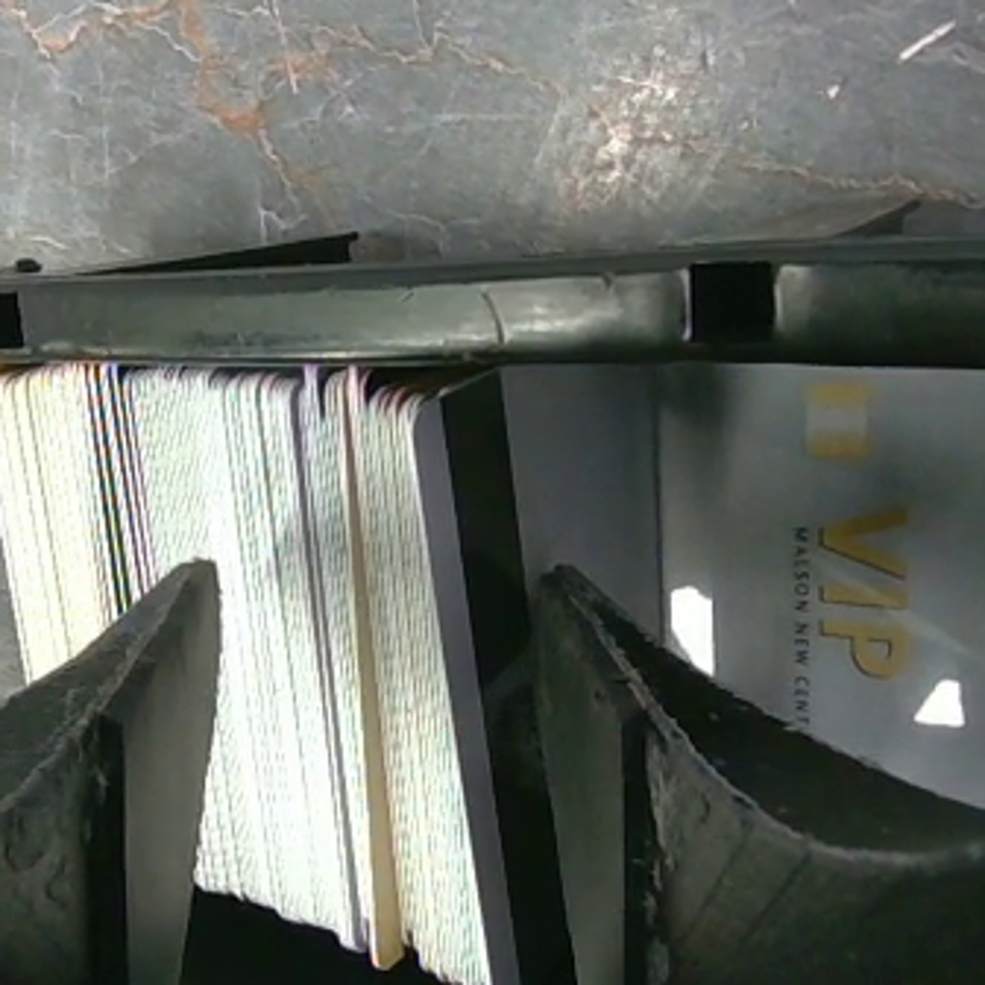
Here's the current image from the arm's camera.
If a tool sweeps the credit cards at [244, 508] leftward in the camera image, does the credit cards at [244, 508] get closer to the grey VIP card at [866, 581]?
Answer:
no
Seen from the camera, would moving rightward make the gripper's sideways miss of the grey VIP card at [866, 581] worse?
Answer:
no
